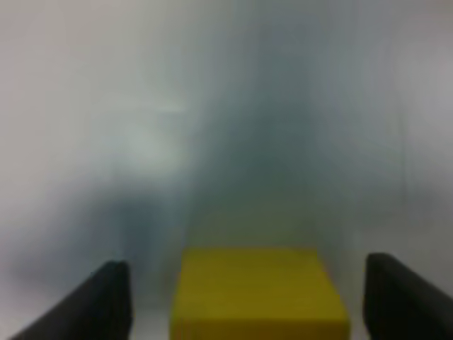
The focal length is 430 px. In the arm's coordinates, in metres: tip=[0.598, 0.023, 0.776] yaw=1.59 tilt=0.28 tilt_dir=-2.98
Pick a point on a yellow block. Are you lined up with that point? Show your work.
Yellow block: pixel (258, 294)
Spot straight below the gripper: (236, 277)
Offset right in the picture ~ 0.004 m
Offset up in the picture ~ 0.002 m
Picture right, in the arm's axes = (cos(yaw), sin(yaw)) = (cos(1.59), sin(1.59)) = (-0.019, 1.000)
Picture up, in the arm's axes = (-sin(yaw), cos(yaw)) = (-1.000, -0.019)
Move = offset right * picture right + offset up * picture up = 0.004 * (-0.019, 1.000) + 0.002 * (-1.000, -0.019) = (-0.002, 0.004) m
Goal = tip + move = (0.598, 0.023) + (-0.002, 0.004) = (0.596, 0.027) m
Distance to move = sqrt((-0.002)**2 + 0.004**2) = 0.004 m
Lined up (within 0.02 m)? 0.004 < 0.02, so yes
